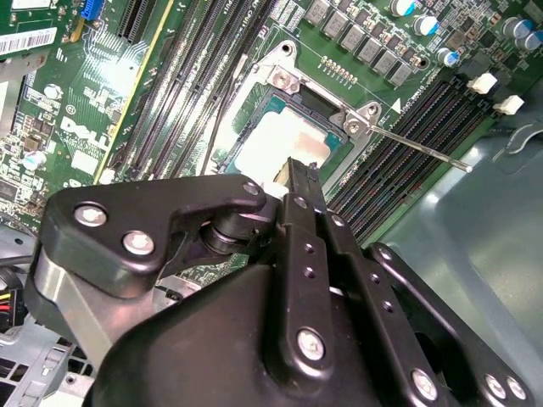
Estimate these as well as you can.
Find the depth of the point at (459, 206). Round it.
19cm.
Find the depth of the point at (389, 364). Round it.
7cm.
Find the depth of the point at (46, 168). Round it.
20cm.
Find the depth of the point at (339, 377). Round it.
7cm.
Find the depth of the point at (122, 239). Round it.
7cm.
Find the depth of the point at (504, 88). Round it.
16cm.
